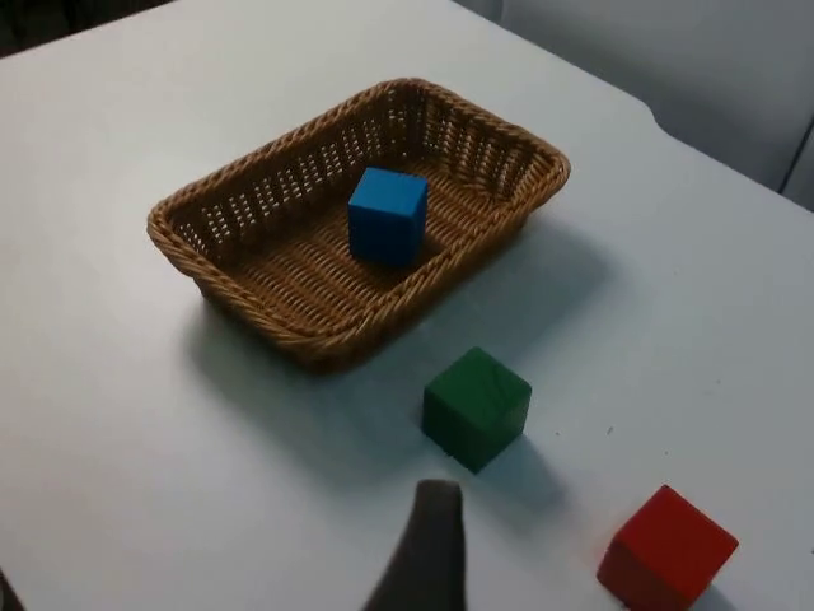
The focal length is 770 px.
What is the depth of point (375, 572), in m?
0.46
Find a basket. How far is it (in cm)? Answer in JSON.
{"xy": [243, 299], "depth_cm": 50.4}
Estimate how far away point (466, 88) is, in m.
0.82
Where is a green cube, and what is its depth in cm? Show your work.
Position in the image: (477, 407)
Endpoints: (440, 448), (509, 369)
Apparent size = √((509 - 440)² + (448 - 369)²) = 105 px
Actual size ≈ 7.0 cm
Depth = focal length × actual size / apparent size = 770 × 7.0 / 105 = 51.3 cm
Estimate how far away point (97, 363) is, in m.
0.55
